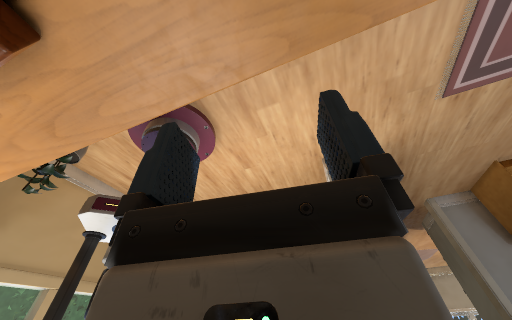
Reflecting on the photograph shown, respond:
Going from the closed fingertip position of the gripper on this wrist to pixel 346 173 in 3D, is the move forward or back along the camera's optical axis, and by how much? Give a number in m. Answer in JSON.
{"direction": "back", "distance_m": 0.044}

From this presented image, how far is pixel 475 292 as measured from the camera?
2056 millimetres

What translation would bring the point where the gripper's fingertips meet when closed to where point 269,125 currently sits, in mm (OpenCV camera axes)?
(96, -217, 1196)

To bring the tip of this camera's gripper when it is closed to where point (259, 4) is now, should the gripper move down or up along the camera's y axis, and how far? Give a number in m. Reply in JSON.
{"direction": "up", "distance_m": 0.165}

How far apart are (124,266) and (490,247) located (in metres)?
2.937

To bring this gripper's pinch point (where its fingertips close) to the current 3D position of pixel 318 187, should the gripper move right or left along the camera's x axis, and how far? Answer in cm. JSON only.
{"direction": "right", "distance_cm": 2.5}

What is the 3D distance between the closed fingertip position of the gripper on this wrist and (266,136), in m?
1.282

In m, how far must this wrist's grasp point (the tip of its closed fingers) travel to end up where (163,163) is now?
0.058

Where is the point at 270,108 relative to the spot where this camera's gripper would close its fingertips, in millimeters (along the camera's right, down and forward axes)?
(95, -306, 1095)

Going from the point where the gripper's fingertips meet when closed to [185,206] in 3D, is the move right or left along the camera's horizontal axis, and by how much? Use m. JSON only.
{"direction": "left", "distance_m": 0.023}

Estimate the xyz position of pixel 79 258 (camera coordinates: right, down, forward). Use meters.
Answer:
(-0.712, 0.397, 0.780)

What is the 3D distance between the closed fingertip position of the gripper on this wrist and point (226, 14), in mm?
193

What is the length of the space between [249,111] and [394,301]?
1.241 meters

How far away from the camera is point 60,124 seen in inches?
13.58

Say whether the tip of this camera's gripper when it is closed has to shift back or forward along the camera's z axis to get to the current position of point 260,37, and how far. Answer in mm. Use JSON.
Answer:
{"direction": "forward", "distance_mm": 127}

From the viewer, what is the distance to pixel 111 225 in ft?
2.641

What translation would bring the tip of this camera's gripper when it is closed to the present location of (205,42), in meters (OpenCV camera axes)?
(-0.064, -0.137, 0.128)

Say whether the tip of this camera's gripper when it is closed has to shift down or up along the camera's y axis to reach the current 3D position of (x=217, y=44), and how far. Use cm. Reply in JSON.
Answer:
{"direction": "up", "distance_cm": 13.6}

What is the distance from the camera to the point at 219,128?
1.326m

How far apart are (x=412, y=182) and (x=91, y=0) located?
250.5cm
